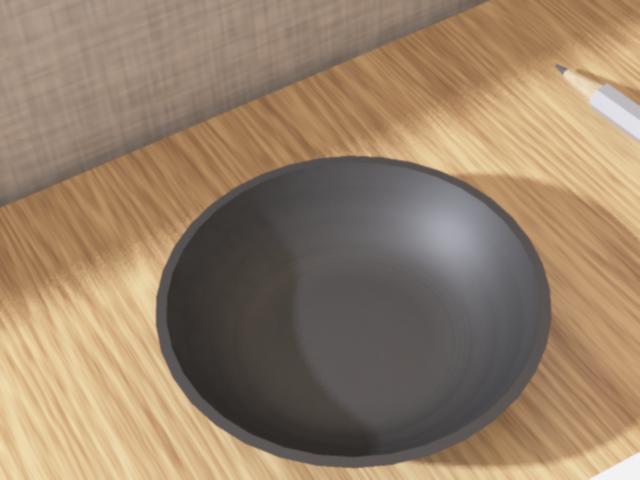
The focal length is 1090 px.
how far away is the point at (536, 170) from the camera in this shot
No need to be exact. Roughly 361 mm
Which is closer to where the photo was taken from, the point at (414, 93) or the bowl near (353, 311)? The bowl near (353, 311)
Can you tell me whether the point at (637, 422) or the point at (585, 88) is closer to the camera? The point at (637, 422)
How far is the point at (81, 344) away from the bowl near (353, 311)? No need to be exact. Roughly 80 mm
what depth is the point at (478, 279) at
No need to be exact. Roughly 317 mm
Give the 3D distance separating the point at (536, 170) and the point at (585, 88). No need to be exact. Roughly 38 mm
